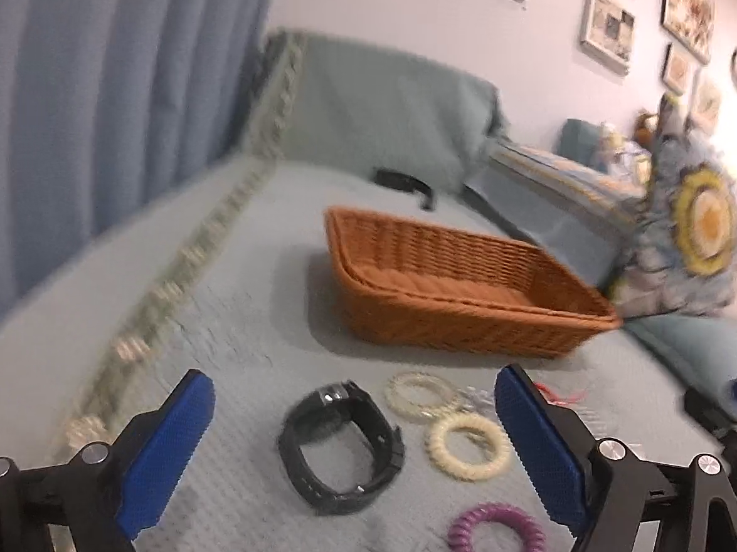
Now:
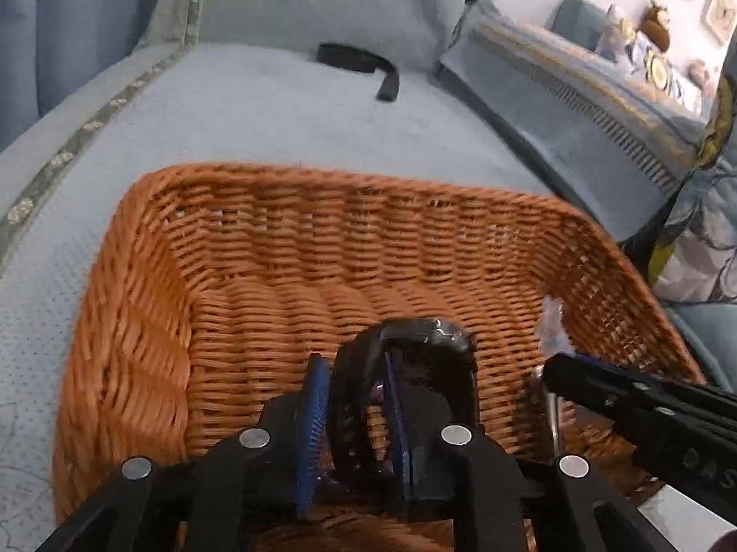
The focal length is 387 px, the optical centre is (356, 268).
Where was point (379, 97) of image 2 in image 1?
[422, 207]
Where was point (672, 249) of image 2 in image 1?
[623, 281]
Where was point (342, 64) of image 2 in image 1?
[391, 185]
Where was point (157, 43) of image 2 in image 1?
[249, 155]
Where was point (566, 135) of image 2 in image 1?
[554, 227]
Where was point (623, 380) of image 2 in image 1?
moved
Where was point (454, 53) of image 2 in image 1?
[476, 177]
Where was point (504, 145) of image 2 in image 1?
hidden
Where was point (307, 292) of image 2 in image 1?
[399, 274]
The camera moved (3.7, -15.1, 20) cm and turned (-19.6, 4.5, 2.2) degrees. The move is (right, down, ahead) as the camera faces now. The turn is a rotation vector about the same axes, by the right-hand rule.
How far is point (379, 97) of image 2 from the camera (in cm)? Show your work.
In image 1: (422, 207)
Lens distortion: too large to triangulate
Estimated depth: about 57.5 cm
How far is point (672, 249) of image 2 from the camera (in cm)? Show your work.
In image 1: (623, 281)
Lens distortion: too large to triangulate
Estimated depth: about 31.3 cm
